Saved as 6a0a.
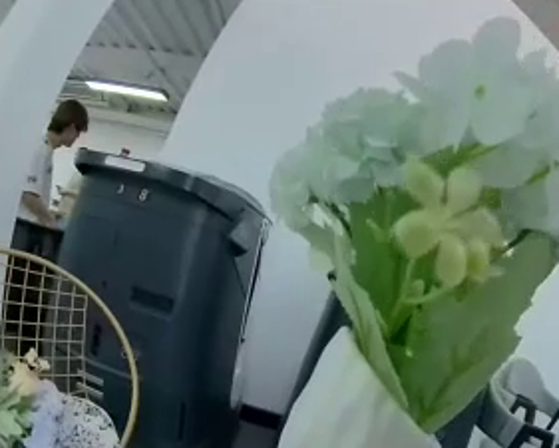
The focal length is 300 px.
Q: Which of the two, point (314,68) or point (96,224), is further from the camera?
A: point (314,68)
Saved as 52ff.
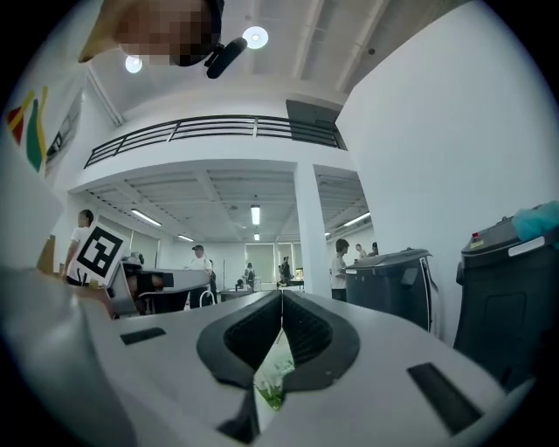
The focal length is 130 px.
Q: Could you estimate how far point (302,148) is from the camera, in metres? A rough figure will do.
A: 1.8
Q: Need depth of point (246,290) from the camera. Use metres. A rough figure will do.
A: 3.2
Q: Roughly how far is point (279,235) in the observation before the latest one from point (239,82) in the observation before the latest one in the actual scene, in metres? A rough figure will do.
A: 0.9
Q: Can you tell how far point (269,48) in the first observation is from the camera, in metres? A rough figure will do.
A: 1.8
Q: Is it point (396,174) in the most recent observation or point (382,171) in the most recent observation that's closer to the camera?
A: point (396,174) in the most recent observation
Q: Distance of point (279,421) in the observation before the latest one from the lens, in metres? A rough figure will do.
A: 1.4
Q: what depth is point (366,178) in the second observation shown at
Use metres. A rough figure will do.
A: 1.7
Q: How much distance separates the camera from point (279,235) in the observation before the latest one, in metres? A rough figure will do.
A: 1.6
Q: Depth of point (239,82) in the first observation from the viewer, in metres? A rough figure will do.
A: 1.8
